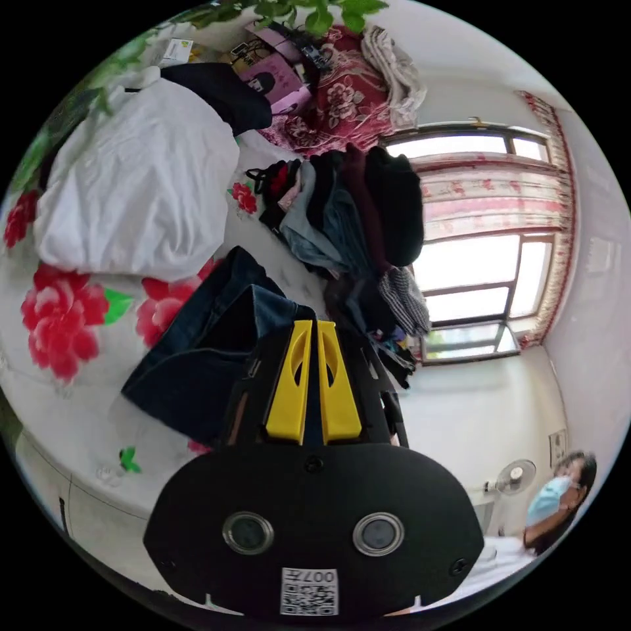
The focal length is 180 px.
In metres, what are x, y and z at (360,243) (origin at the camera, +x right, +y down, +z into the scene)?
(0.116, -0.206, 0.463)

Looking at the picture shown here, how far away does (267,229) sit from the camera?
1.433ft

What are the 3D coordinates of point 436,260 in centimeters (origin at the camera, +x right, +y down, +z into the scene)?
(145.8, -73.0, 191.6)

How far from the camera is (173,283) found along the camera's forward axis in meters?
0.225

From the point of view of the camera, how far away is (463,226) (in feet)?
4.007

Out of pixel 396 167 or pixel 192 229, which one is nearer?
pixel 192 229

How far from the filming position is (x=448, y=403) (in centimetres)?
198.2

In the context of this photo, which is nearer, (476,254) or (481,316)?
(476,254)

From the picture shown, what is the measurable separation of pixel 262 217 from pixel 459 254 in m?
2.297

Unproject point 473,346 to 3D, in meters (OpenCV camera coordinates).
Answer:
(2.413, 0.392, 2.239)

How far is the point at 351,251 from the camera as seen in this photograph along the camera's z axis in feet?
1.645

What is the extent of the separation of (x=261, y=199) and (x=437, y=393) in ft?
9.326

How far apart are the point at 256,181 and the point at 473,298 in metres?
2.854

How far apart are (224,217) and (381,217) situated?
0.357 meters

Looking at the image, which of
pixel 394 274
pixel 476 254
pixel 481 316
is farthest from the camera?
pixel 481 316

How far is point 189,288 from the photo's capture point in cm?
24.8

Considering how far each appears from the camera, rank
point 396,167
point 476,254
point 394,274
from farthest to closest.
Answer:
1. point 476,254
2. point 394,274
3. point 396,167

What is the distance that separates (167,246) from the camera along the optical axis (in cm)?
16.7

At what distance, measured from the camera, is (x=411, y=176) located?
1.017ft

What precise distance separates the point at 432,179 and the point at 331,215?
1.567 m

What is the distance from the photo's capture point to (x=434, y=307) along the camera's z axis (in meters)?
2.374

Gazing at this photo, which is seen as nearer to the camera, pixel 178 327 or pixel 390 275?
pixel 178 327

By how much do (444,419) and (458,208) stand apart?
244.8cm
